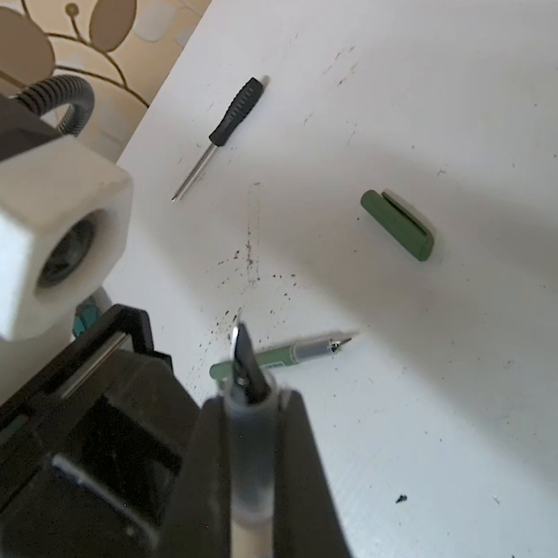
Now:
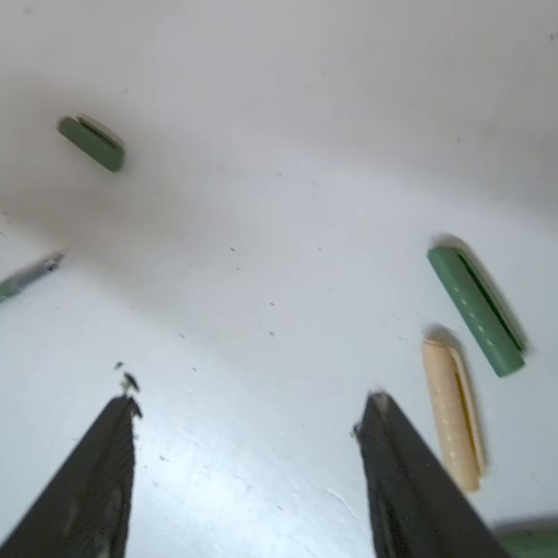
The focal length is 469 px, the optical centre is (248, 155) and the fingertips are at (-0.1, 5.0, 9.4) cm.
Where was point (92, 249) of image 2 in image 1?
[387, 337]
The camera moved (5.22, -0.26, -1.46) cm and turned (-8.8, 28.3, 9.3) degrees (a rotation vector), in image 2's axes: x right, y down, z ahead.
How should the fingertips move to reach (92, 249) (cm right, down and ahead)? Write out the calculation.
Same point in image 1: (387, 337)
Lens distortion: small
Corrected for the turn = (387, 337) rotated by (8.8, -28.3, -9.3) degrees = (170, 249)
Shift in x = 170 - 92 = 78 px
Pixels from centre = 170 - 248 = -78 px
Depth = (focal length * move right - pixels from centre * move ahead) / shift = (469 * 5.22 - (-78) * (-1.46)) / 78 = (2448.18 - 113.88) / 78 = 2334.3 / 78 = 29.9 cm
Right of the camera ~ -10.0 cm
Down from the camera ~ 5.6 cm
From the fingertips = (right, down, depth) - fingertips = (-10.0, 5.6, 29.9) - (-0.1, 5.0, 9.4) = (-9.9, 0.6, 20.5) cm
Between the fingers? no
